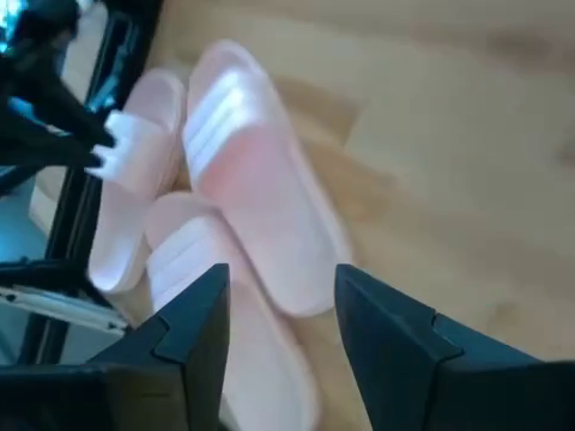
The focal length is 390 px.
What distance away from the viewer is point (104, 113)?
0.424m

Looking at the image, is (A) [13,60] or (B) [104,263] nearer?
(A) [13,60]

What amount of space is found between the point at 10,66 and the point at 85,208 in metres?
0.275

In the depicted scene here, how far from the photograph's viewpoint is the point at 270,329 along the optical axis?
334mm

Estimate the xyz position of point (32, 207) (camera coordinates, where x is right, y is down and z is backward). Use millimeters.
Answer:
(-403, -12, -580)

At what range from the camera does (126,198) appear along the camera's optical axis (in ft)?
1.333

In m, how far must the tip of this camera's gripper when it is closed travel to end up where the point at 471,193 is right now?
0.201

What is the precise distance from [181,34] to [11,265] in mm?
335

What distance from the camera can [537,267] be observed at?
247 mm

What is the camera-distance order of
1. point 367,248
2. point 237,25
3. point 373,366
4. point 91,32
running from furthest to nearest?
point 91,32 > point 237,25 > point 367,248 > point 373,366

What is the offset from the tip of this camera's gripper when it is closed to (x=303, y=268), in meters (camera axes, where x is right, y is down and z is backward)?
(0.012, 0.026, -0.222)

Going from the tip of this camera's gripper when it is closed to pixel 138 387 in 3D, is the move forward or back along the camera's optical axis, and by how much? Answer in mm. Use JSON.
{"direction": "back", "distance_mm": 68}

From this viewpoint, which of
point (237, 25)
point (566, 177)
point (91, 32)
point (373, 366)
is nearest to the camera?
point (373, 366)

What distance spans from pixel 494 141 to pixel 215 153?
19.6 cm

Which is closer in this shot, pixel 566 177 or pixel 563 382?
pixel 563 382

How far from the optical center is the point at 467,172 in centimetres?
26.8

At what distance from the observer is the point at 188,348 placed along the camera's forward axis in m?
0.062

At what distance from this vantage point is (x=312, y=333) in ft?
1.069

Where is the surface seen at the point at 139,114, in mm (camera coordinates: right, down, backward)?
(-162, -110, -412)

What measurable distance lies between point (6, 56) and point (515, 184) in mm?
340

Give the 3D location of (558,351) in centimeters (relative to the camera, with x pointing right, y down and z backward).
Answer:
(15.8, 8.0, -24.0)

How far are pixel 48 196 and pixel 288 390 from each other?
465mm

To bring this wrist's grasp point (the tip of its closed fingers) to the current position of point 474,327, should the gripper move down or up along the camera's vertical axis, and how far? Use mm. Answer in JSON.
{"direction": "down", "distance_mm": 54}

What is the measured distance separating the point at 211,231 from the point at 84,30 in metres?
0.351

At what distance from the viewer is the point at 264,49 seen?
361 mm

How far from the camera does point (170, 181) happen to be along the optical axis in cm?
40.6

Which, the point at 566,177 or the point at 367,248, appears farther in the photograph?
the point at 367,248
